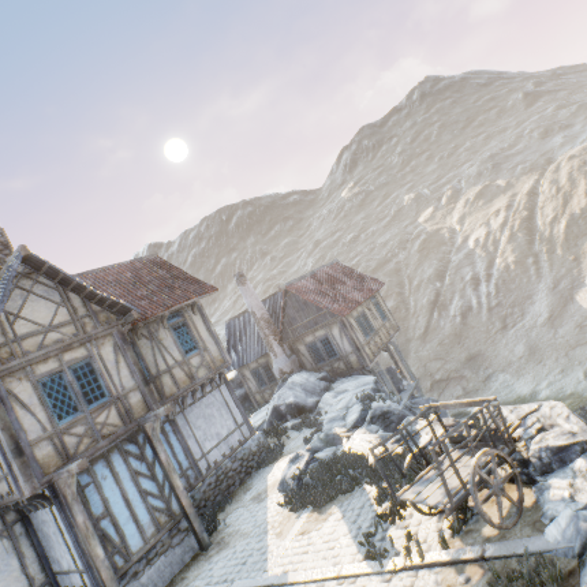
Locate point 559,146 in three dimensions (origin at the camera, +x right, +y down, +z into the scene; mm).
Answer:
(37425, -20835, 60250)

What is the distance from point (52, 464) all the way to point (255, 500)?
20.7 feet

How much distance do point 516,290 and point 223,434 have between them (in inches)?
1430

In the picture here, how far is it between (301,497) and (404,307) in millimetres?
43410

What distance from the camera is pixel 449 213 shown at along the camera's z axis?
67187 mm

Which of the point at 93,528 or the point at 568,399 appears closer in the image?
the point at 93,528

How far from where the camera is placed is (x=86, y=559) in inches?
450

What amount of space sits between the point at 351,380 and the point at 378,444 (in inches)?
560

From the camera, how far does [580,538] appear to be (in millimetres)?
6587

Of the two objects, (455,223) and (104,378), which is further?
(455,223)

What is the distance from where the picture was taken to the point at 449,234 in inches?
2402

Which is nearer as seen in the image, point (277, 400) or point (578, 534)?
point (578, 534)

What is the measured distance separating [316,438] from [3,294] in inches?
414

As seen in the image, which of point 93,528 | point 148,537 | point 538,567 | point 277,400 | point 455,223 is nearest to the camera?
point 538,567

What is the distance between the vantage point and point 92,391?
12.8 m

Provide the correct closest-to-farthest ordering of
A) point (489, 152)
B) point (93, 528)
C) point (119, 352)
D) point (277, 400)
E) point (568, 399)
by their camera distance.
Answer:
point (93, 528) < point (119, 352) < point (277, 400) < point (568, 399) < point (489, 152)

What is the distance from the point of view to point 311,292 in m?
25.1

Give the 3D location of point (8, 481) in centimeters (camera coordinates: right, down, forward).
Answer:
(-710, 462, 1133)

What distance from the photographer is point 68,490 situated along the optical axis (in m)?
11.1

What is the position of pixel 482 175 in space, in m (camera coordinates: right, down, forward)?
(30.39, -19.17, 69.04)

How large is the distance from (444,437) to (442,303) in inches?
1725

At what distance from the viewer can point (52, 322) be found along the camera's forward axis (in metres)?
12.7

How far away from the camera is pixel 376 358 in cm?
2527
